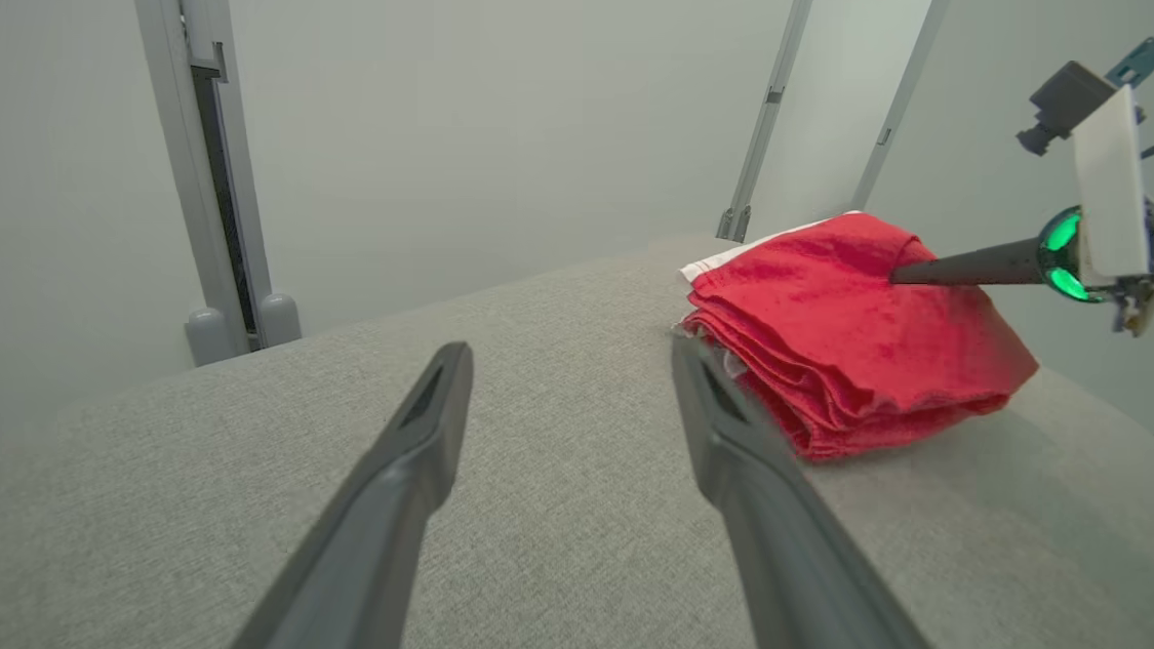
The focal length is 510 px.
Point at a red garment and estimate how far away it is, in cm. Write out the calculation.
Pixel: (881, 358)
Opposite edges: (771, 239), (942, 429)
Size in pixels = sqrt((942 - 771)^2 + (429 - 239)^2) = 256 px
Physical size: about 14.7 cm
Depth = focal length * physical size / size in pixels = 510 * 14.7 / 256 = 29.3 cm
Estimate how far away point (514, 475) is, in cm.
23.1
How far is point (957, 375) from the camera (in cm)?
26.0
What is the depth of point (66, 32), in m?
0.364
